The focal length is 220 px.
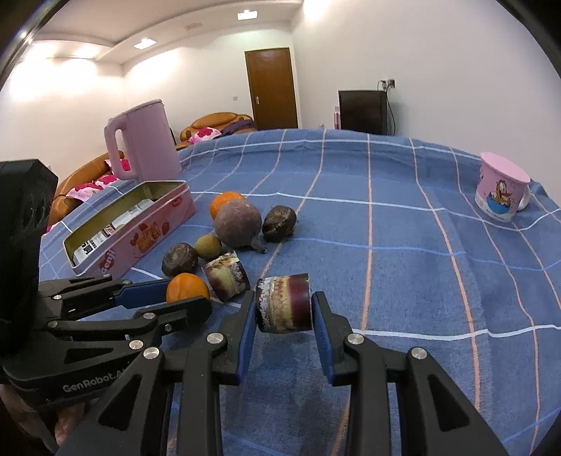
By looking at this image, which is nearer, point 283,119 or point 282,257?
point 282,257

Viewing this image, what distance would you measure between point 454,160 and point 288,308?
0.409 meters

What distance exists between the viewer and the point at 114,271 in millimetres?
193

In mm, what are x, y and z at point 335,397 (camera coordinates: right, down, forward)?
(30, 90, 98)

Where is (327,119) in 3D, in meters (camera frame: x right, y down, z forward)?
(0.635, -1.743, 2.675)

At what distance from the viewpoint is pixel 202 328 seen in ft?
0.479

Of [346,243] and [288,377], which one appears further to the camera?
[346,243]

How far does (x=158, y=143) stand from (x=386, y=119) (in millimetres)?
1512

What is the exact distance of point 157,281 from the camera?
14.6 cm

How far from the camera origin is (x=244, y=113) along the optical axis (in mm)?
3700

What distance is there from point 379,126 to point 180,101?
12.621ft

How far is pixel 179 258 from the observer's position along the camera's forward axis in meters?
0.183

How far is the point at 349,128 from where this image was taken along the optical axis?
1797 millimetres

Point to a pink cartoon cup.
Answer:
(501,192)

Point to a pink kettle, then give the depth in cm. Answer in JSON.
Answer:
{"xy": [140, 140], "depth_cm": 38.4}

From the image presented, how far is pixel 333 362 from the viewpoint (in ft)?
0.224

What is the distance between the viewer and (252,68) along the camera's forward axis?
3170mm

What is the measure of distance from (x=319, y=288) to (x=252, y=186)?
0.766ft

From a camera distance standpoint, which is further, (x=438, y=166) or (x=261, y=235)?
(x=438, y=166)
